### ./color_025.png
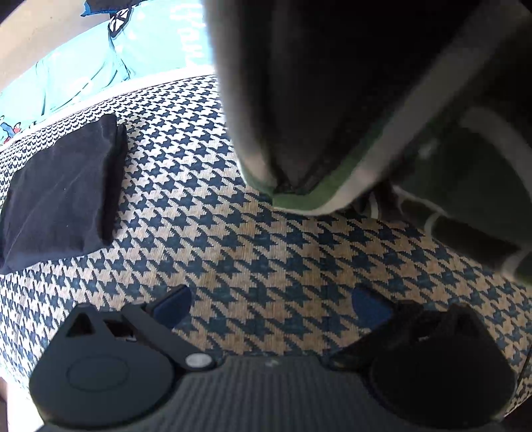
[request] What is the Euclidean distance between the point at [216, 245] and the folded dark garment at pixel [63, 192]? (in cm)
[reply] 26.8
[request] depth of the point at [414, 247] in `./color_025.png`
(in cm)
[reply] 18.8
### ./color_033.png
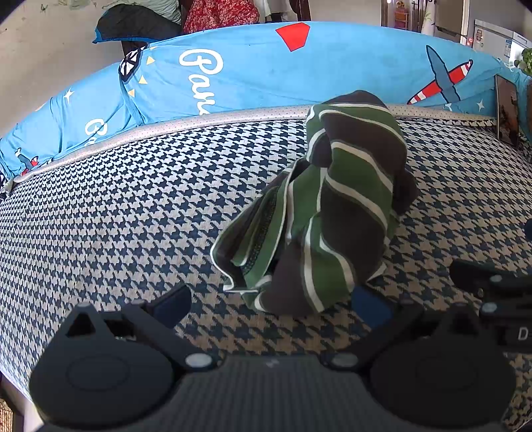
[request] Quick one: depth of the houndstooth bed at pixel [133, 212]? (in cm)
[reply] 30.7
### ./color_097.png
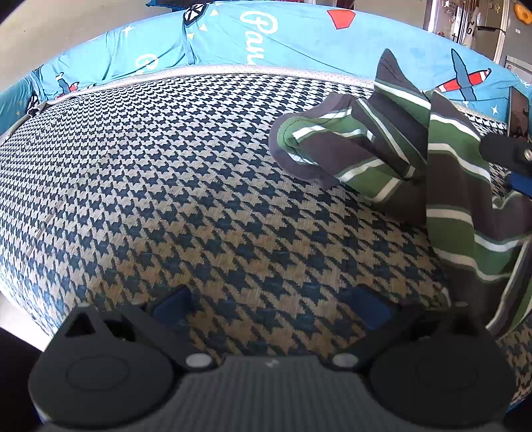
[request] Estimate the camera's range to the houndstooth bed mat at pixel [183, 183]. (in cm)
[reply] 22.3
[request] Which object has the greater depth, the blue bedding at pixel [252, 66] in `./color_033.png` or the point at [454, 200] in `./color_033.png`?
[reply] blue bedding at pixel [252, 66] in `./color_033.png`
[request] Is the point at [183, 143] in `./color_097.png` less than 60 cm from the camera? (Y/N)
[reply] Y
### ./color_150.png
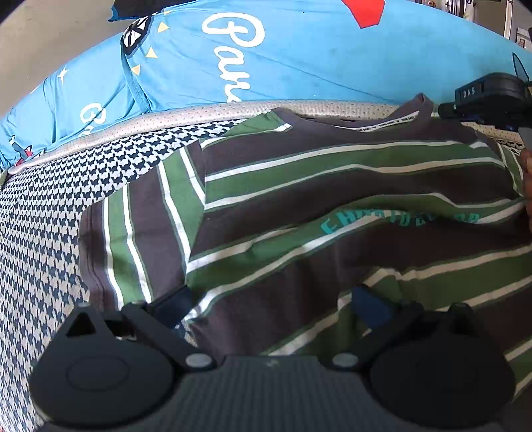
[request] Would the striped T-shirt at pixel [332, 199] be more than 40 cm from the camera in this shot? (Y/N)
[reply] N
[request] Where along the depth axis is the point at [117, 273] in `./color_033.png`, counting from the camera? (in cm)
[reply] 25.2
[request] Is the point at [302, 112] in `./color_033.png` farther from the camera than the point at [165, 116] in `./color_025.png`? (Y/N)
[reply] Y
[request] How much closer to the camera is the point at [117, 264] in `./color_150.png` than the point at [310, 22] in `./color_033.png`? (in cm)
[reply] 13.6
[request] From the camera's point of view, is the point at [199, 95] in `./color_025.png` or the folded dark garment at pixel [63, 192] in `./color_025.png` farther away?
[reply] point at [199, 95] in `./color_025.png`
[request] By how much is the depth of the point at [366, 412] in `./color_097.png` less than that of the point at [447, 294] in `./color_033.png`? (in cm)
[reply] 14.8
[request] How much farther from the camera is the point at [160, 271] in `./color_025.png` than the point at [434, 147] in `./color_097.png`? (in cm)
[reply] 5.2
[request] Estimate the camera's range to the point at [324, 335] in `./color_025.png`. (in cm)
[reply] 16.1
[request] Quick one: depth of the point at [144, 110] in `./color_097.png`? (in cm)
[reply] 34.5
